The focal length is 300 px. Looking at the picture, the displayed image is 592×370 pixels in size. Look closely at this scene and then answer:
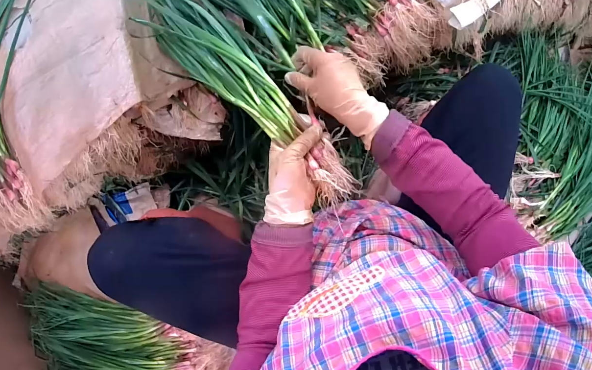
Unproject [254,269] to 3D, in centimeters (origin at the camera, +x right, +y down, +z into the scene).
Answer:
(-5.3, 11.3, 38.6)

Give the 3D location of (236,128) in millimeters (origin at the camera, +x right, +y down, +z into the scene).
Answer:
(-118, -113, 585)

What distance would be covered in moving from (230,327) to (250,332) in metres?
0.034

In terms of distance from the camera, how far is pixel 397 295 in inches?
10.64

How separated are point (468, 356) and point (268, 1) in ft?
1.857

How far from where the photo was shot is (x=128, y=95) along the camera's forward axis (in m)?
0.386

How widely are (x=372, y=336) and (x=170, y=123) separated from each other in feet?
1.600

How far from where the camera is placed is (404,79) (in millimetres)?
668

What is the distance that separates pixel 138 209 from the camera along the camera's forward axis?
23.67 inches

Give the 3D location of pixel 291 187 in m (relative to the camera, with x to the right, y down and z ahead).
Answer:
(-0.006, 0.003, 0.379)

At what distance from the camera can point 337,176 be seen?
16.38 inches

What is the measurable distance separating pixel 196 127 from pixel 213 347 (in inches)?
19.14

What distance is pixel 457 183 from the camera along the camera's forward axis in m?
0.337

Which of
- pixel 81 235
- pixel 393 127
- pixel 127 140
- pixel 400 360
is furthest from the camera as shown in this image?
pixel 81 235

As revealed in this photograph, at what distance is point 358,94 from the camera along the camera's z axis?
364mm

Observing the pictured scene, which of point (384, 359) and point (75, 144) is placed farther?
point (75, 144)

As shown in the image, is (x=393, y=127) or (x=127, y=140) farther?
(x=127, y=140)

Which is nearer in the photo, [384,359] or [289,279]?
[384,359]

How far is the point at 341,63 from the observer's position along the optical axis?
362 millimetres

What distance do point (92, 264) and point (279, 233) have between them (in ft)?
0.837

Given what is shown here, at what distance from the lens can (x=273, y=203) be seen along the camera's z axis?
14.99 inches

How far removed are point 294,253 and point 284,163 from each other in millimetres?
116

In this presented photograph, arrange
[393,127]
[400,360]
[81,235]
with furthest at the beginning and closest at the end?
[81,235] > [393,127] > [400,360]
